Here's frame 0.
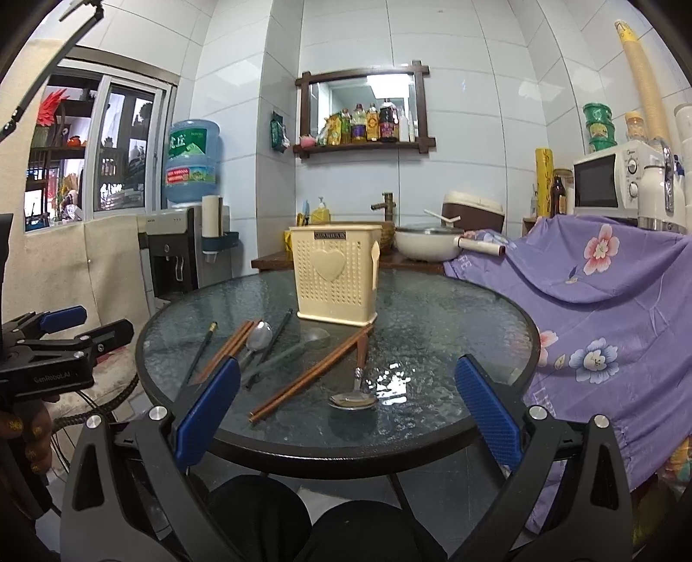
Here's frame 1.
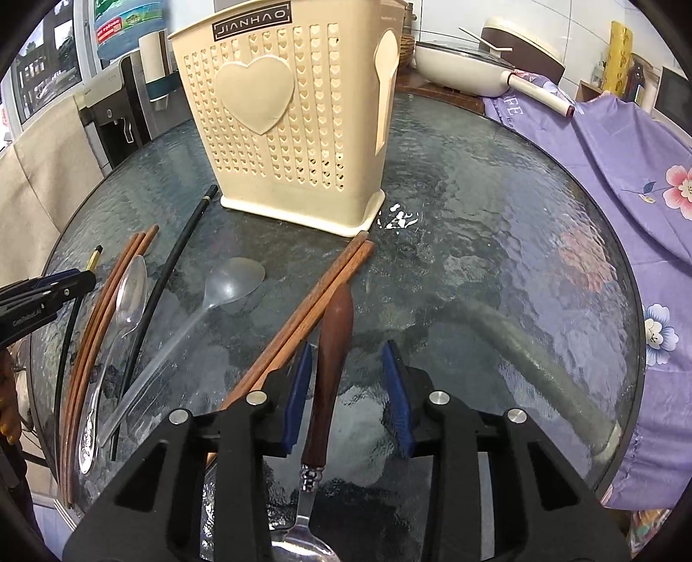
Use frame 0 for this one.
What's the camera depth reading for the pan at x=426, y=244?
The depth is 92.3 cm.
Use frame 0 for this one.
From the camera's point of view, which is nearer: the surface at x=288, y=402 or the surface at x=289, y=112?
Should be the surface at x=288, y=402.
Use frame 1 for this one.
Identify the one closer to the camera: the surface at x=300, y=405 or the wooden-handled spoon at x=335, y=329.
Looks like the surface at x=300, y=405.
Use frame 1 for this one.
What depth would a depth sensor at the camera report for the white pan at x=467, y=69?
Maybe 43.4 cm.
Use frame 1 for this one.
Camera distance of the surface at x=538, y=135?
It's about 43.5 cm away.
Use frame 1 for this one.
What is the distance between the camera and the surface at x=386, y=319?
Estimated at 14.4 cm.
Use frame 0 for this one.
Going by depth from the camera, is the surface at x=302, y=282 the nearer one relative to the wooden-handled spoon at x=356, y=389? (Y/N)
N
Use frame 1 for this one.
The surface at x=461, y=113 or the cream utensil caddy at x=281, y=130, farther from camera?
The surface at x=461, y=113 is the more distant one.
